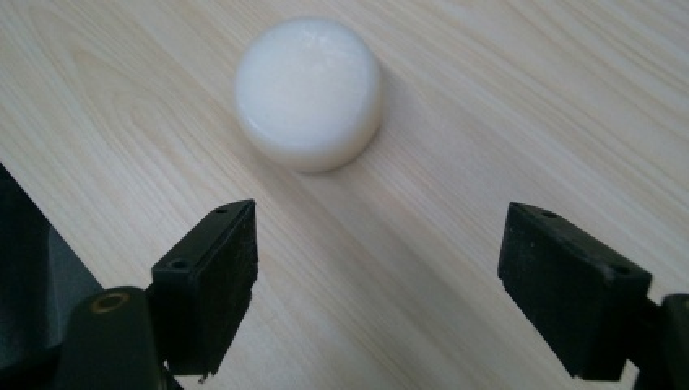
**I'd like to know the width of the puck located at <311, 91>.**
6.5 cm

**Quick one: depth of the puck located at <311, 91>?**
14.4 cm

